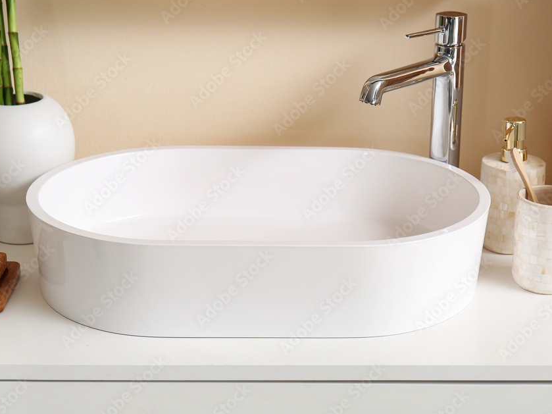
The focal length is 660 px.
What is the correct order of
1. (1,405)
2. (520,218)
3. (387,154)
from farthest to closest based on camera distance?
(387,154) → (520,218) → (1,405)

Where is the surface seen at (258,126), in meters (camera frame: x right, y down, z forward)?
(-0.03, -0.14, 1.13)

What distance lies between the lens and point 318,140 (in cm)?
114

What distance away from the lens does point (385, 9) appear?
106cm

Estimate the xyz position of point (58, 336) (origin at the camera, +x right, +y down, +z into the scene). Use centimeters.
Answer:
(-26, 15, 78)

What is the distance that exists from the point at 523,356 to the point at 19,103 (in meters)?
0.78

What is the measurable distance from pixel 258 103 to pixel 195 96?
106 mm

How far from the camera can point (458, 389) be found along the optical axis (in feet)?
2.44

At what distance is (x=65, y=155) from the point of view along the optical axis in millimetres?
997

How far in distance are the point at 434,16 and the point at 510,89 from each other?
7.0 inches

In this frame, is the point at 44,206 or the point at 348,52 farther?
the point at 348,52

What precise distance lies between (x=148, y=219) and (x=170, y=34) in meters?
0.30

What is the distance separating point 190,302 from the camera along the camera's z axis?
0.76 meters

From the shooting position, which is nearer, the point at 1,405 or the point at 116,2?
the point at 1,405

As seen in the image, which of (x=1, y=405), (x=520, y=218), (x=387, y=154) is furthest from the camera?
(x=387, y=154)

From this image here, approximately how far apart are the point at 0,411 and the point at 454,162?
28.5 inches

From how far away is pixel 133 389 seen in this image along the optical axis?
29.2 inches

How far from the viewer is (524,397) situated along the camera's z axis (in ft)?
2.46

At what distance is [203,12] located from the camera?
1.06m

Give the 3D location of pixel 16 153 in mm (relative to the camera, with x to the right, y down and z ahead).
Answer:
(-375, -78, 947)

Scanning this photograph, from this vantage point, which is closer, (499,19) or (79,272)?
(79,272)

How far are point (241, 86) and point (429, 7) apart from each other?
33cm

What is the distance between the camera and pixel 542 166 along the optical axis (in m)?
0.96
